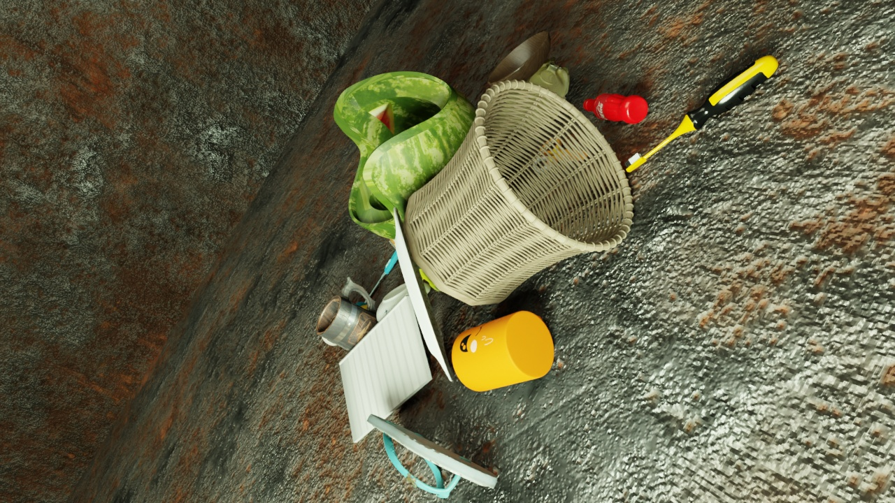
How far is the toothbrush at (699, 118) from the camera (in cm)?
73.1
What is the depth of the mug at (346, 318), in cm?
110.4
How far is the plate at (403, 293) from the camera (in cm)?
105.9
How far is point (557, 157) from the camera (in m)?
0.933
